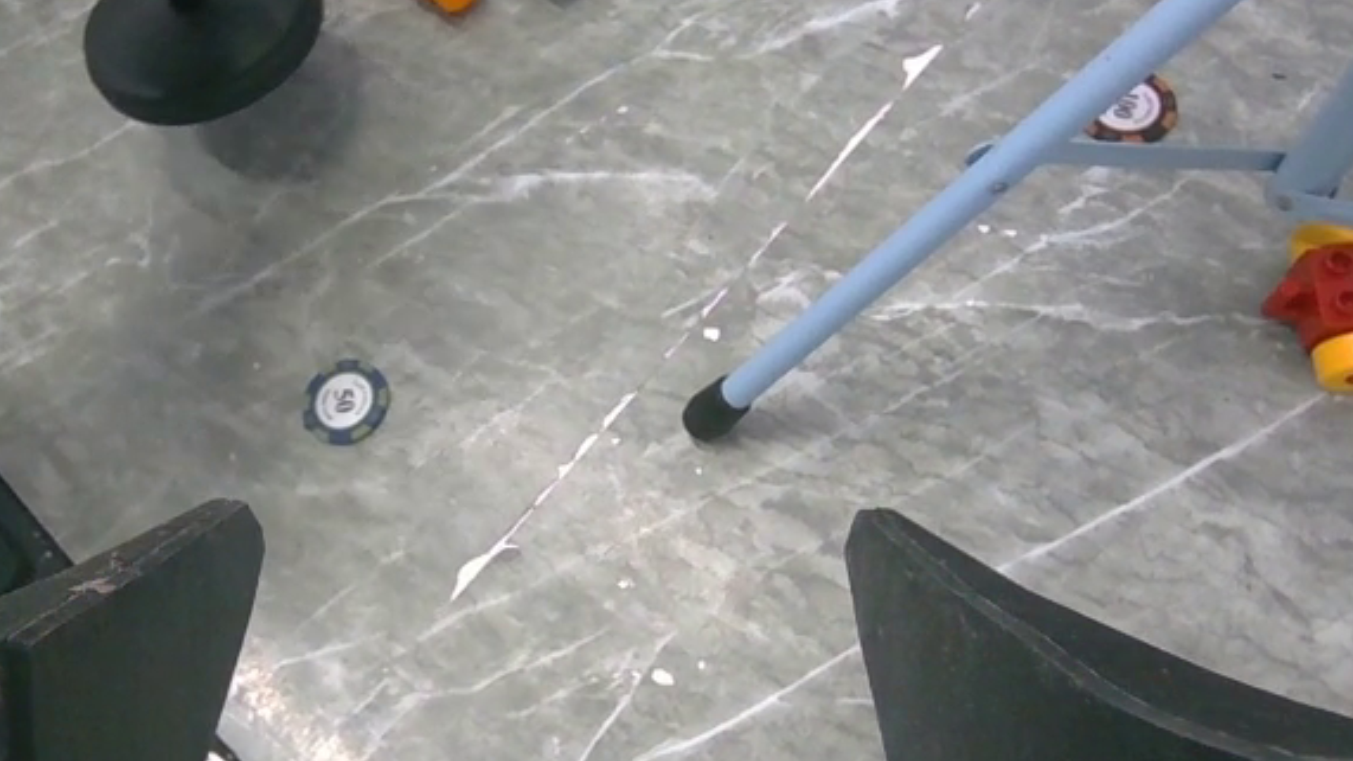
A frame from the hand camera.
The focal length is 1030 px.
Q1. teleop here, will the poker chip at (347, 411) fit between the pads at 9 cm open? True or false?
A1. true

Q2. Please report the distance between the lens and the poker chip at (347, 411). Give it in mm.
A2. 453 mm

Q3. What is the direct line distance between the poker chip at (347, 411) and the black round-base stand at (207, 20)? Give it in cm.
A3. 19.7 cm

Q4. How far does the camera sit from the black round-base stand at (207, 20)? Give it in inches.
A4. 18.8 in

